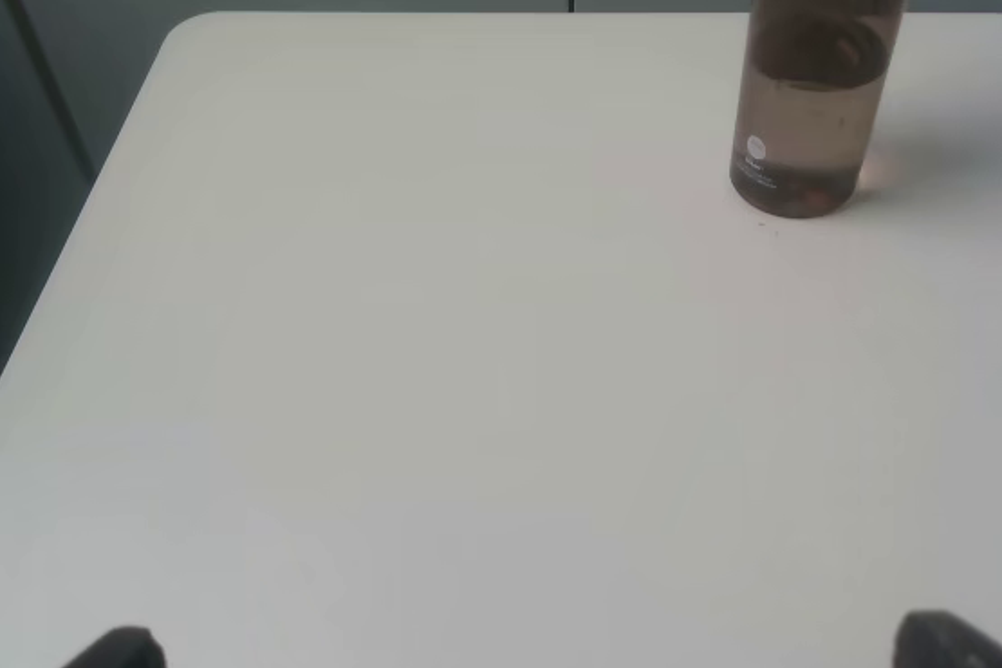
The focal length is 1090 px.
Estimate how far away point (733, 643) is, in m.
0.40
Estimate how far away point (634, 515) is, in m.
0.43
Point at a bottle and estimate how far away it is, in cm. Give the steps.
Location: (827, 11)
Opposite edges: (744, 73), (880, 91)
Size in the image = sqrt((880 - 744)^2 + (91 - 73)^2) = 137 px
True size ≈ 5.9 cm
Distance = focal length * true size / size in the image = 1090 * 5.9 / 137 = 46.9 cm
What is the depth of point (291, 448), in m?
0.47
